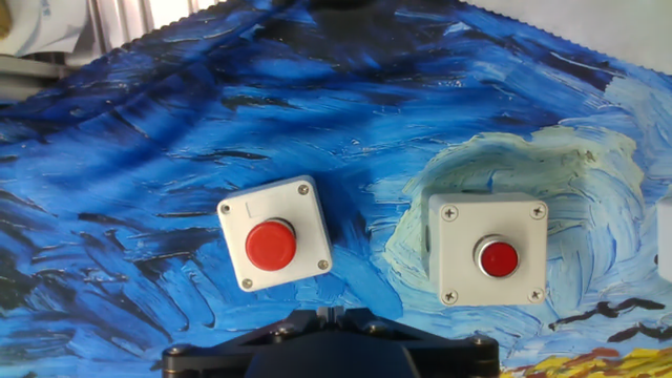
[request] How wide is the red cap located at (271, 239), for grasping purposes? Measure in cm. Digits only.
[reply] 3.3
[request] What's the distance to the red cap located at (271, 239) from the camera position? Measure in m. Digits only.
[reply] 0.320
